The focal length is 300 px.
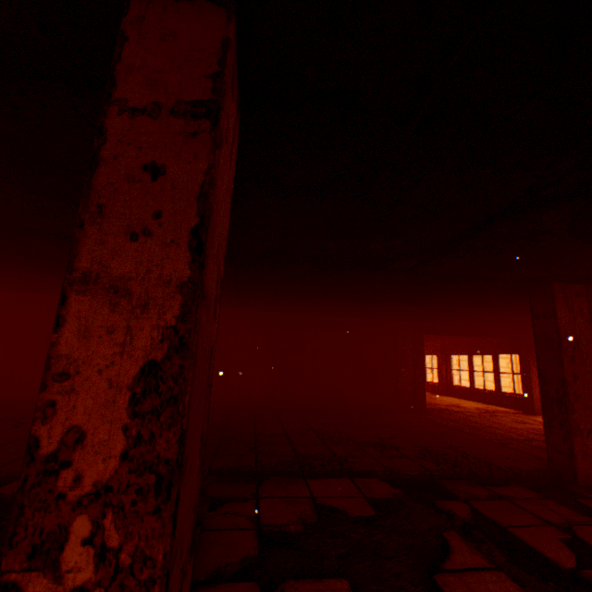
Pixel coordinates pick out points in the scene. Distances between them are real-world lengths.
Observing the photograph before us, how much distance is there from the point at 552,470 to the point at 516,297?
283 cm

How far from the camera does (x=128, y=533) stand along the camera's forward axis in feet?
2.57

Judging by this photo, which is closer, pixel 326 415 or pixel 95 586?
pixel 95 586

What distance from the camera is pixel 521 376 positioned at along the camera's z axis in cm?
989

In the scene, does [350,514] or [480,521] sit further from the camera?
[480,521]

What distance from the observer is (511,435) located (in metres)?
6.19

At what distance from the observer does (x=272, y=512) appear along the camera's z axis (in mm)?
2664

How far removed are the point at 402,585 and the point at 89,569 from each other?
213cm

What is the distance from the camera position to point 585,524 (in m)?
2.86

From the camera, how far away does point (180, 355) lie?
2.92 ft

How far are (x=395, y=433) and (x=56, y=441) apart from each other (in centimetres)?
608

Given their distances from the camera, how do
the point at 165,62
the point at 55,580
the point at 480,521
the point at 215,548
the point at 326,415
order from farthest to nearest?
the point at 326,415 → the point at 480,521 → the point at 215,548 → the point at 165,62 → the point at 55,580

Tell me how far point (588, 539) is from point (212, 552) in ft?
10.5

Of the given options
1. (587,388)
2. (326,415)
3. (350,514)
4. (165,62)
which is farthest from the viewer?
(326,415)

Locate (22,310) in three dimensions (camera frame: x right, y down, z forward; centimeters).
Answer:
(-721, 38, 781)

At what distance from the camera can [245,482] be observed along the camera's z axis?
328 centimetres

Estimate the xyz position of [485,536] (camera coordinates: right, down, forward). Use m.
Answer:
(1.65, 2.11, 2.59)

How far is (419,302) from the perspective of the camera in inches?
249

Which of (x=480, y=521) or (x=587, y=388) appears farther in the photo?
(x=587, y=388)

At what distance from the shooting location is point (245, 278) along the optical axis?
17.1 feet

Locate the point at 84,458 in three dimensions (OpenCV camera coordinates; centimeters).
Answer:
(-57, 44, 80)

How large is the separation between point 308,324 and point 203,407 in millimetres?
7683

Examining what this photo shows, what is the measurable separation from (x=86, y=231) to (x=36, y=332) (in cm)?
926
